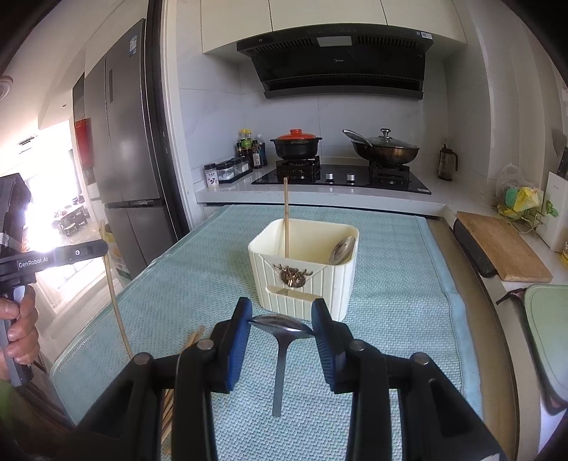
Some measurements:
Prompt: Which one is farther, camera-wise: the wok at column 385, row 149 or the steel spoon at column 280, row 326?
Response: the wok

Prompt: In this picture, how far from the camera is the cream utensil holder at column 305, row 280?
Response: ~0.307 meters

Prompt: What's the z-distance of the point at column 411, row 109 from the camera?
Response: ~0.874 meters

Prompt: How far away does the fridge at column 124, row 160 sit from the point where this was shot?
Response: ~0.919 meters

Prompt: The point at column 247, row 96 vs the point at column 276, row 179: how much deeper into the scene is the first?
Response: ~0.205 meters

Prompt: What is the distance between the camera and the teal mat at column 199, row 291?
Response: ~0.446 meters

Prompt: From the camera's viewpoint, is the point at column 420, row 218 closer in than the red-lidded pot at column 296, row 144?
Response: yes

